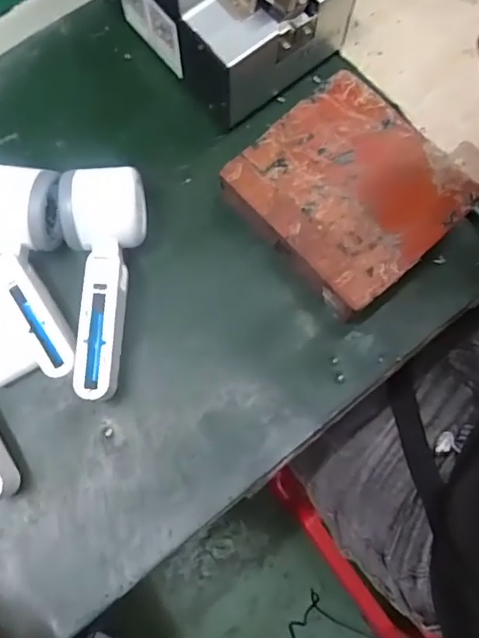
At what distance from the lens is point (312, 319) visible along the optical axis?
424mm

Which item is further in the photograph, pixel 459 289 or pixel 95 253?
pixel 459 289

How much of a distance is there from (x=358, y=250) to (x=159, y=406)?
18.0 cm

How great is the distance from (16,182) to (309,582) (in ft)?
3.00

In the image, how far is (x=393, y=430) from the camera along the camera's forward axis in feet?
1.75

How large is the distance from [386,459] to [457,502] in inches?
3.23

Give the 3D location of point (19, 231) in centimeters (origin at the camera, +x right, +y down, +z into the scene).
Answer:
(-15.8, -6.3, 39.9)

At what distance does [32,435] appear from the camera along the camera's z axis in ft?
1.33

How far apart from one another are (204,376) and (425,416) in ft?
0.76

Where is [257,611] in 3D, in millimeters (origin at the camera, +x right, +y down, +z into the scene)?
(32, 531, 1025)

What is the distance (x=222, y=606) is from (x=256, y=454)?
29.93 inches

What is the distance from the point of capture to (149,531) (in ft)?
1.26

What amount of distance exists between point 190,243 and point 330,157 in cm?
12.1

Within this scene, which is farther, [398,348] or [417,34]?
[417,34]

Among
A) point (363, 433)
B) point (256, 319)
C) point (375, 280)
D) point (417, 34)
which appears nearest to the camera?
point (375, 280)

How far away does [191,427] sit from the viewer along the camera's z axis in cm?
40.4

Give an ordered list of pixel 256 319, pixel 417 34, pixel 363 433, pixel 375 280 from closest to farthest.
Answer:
pixel 375 280 < pixel 256 319 < pixel 417 34 < pixel 363 433

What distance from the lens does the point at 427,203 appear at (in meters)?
0.40

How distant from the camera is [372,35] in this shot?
1.575 feet

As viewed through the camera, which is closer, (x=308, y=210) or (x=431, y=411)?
(x=308, y=210)

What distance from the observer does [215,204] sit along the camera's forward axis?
43.4 cm

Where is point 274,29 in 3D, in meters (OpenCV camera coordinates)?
(0.024, -0.201, 0.392)

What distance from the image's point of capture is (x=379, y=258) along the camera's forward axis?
1.279ft
